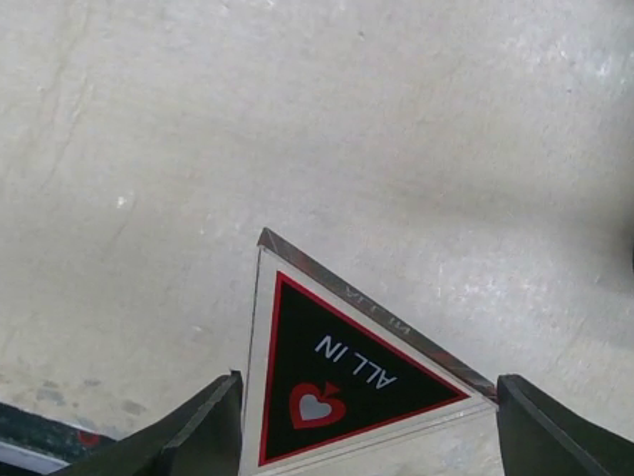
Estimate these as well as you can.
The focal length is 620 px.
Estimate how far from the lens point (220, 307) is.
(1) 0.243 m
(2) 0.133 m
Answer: (1)
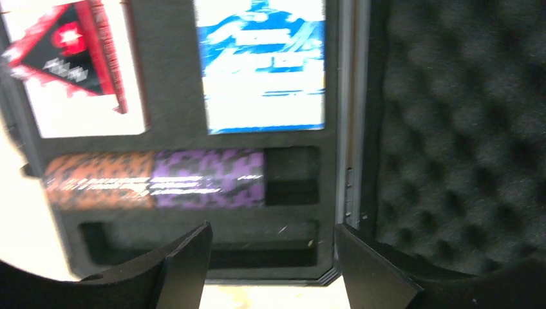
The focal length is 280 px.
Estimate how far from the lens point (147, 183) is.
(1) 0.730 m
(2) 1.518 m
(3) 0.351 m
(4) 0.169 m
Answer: (4)
